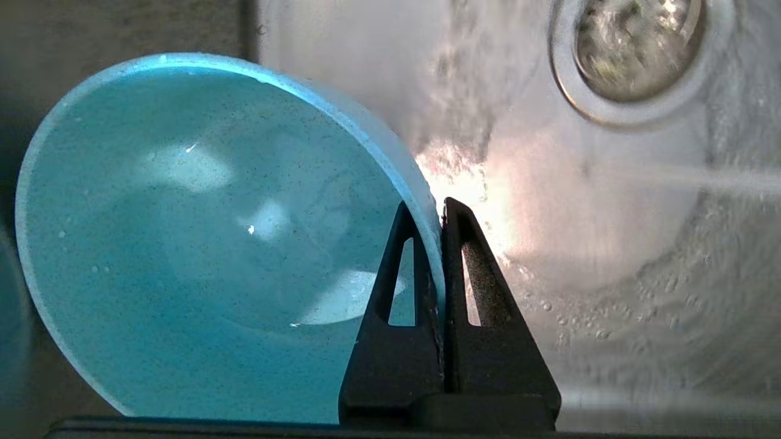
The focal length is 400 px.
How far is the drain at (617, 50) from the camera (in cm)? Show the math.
Actual size: about 7.8 cm
Edges: (575, 50), (696, 50)
Size in the image = 696 - 575 = 121 px
Depth = focal length * actual size / size in the image = 400 * 7.8 / 121 = 25.8 cm
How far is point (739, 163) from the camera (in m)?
0.265
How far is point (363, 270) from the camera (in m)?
0.210
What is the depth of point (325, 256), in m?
0.213
